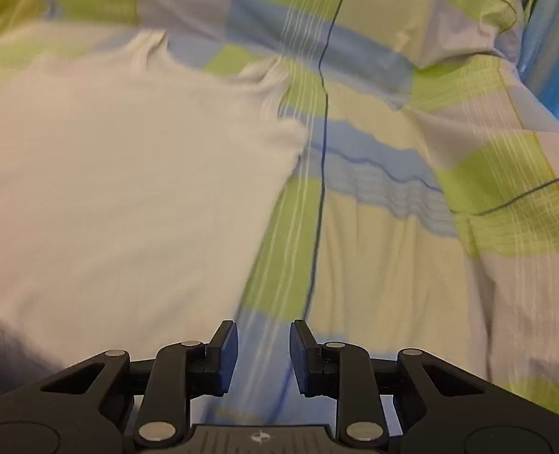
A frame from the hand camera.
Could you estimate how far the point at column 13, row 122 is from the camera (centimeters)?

25.2 centimeters

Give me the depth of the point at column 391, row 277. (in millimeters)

260 millimeters

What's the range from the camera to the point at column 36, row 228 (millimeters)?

197 millimeters

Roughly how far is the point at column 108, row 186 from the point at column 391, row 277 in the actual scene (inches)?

8.9 inches

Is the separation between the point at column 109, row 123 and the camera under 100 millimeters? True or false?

false

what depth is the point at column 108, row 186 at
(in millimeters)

238 millimeters

